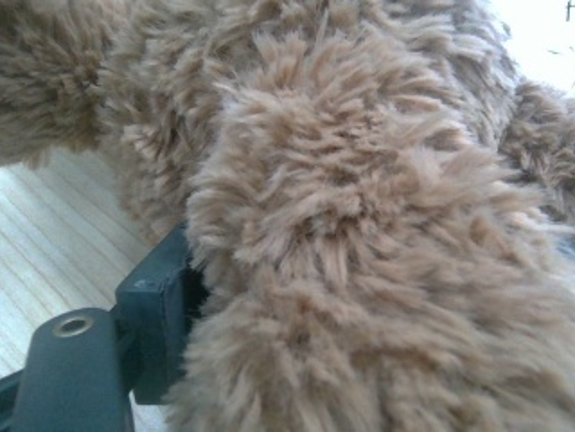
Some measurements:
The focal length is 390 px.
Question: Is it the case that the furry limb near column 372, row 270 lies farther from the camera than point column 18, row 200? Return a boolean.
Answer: False

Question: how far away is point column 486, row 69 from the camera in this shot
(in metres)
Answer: 0.077m

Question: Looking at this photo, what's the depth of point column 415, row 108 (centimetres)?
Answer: 7.2cm

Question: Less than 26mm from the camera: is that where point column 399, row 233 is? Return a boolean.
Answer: False

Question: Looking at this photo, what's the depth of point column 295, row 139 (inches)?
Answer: 2.8in

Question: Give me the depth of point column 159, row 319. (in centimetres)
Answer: 7.3cm

